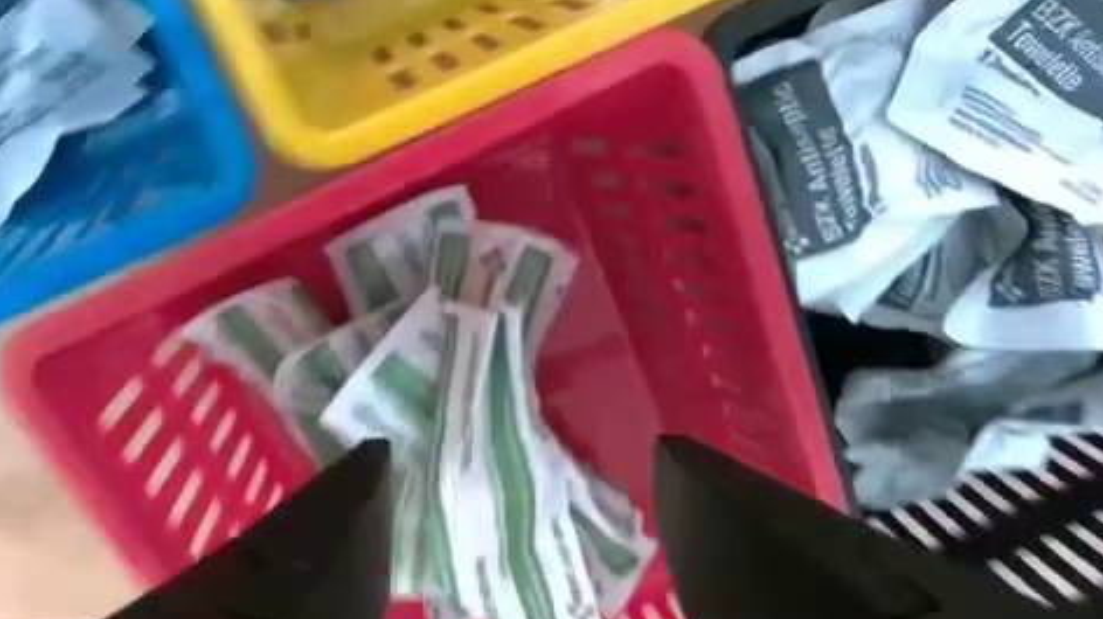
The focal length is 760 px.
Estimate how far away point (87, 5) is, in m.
0.125
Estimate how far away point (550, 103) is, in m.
0.104
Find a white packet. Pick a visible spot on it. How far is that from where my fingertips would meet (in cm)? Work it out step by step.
Where the fingertips would meet: pixel (518, 462), depth ≈ 11.0 cm
White packet: pixel (1045, 302), depth ≈ 14.7 cm
Ahead = object depth - fingertip depth = 14.7 - 11.0 = 3.7 cm
Right of the fingertips ≈ 10.7 cm
Down from the fingertips ≈ -2.4 cm
Total distance = sqrt(ahead^2 + right^2 + down^2) = sqrt(3.7^2 + 10.7^2 + (-2.4)^2) = 11.6 cm
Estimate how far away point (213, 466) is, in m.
0.148
